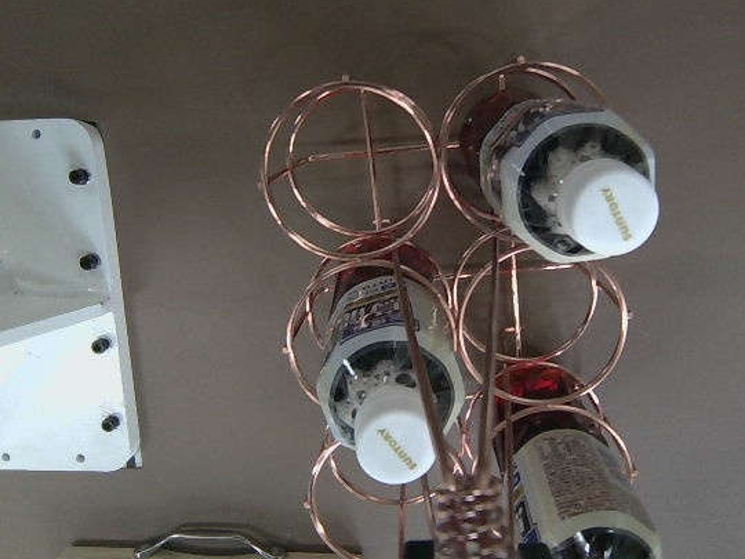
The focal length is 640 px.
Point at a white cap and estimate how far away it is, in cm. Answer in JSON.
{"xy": [606, 203], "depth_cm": 24.0}
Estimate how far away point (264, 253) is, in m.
0.46
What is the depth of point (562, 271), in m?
0.44
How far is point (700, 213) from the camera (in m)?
0.43
